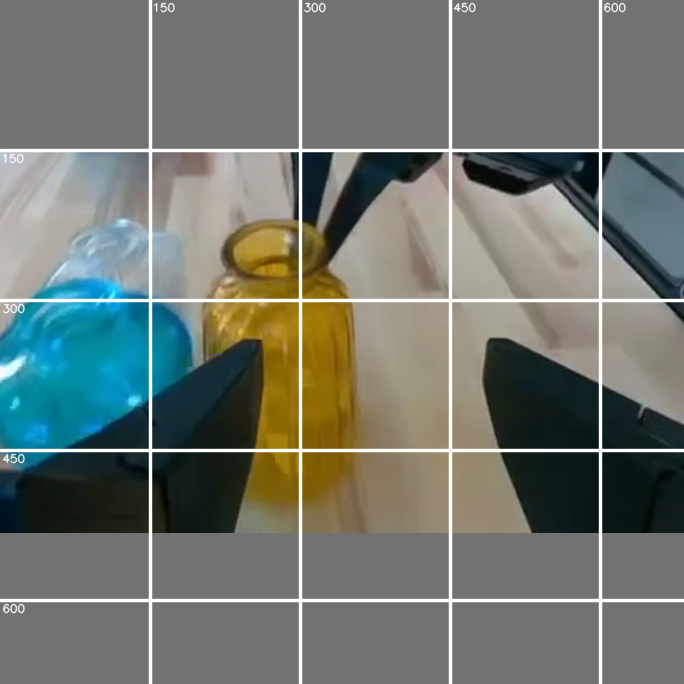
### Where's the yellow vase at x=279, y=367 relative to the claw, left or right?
left

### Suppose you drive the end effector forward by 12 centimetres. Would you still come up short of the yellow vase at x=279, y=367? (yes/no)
no

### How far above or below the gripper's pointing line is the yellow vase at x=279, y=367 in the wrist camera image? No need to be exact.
down 4 centimetres

